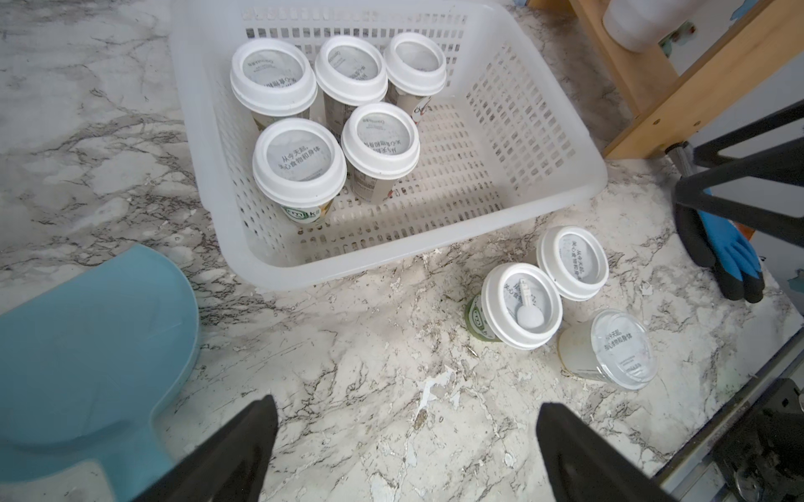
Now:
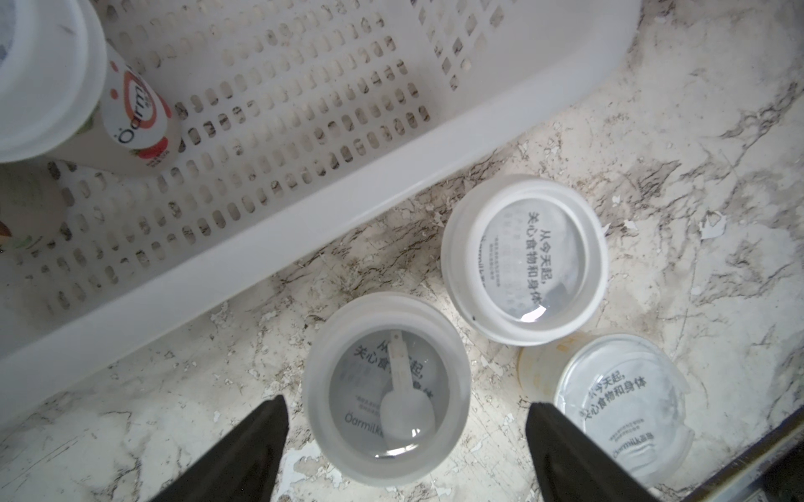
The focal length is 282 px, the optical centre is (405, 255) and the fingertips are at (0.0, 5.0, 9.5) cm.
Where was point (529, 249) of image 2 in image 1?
[573, 257]
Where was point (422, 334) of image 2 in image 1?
[537, 279]
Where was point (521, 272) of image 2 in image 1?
[571, 266]
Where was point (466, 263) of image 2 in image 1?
[551, 253]
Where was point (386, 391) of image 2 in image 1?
[518, 306]
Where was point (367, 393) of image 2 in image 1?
[510, 307]
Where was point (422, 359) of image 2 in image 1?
[535, 294]
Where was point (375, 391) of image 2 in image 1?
[515, 304]
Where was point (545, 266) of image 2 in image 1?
[580, 265]
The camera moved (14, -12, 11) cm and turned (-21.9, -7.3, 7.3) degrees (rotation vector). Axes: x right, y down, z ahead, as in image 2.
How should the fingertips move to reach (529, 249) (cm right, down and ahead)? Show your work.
Match in image 1: (573, 257)
Lens distortion: small
Corrected for the turn = (573, 257) rotated by (21.9, 7.3, -7.3) degrees = (637, 109)
Disparity in y = 109 - 249 = -140 px
Pixels from centre = 109 - 255 = -146 px
Depth = (focal length * move down - pixels from centre * move ahead) / disparity = (282 * (-12) - (-146) * 11) / (-140) = (-3384 - (-1606)) / (-140) = -1778 / (-140) = 12.7 cm
Right of the camera = (x - centre x) * depth / focal length = (529 - 405) * 12.7 / 282 = 5.6 cm
Down from the camera = (y - centre y) * depth / focal length = (249 - 255) * 12.7 / 282 = -0.3 cm
From the fingertips = (right, down, depth) - fingertips = (5.6, -0.3, 12.7) - (0.0, 5.0, 9.5) = (5.6, -5.3, 3.2) cm
Between the fingers? no
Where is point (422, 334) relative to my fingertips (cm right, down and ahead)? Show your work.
Match in image 1: (537, 279)
Lens distortion: small
Corrected for the turn = (537, 279) rotated by (21.9, 7.3, -7.3) degrees = (588, 144)
Disparity in y = 144 - 334 = -190 px
Pixels from centre = 144 - 255 = -111 px
Depth = (focal length * move down - pixels from centre * move ahead) / disparity = (282 * (-12) - (-111) * 11) / (-190) = (-3384 - (-1221)) / (-190) = -2163 / (-190) = 11.4 cm
Right of the camera ≈ 0.7 cm
Down from the camera ≈ 3.0 cm
From the fingertips = (right, down, depth) - fingertips = (0.7, 3.0, 11.4) - (0.0, 5.0, 9.5) = (0.7, -2.0, 1.9) cm
Between the fingers? no
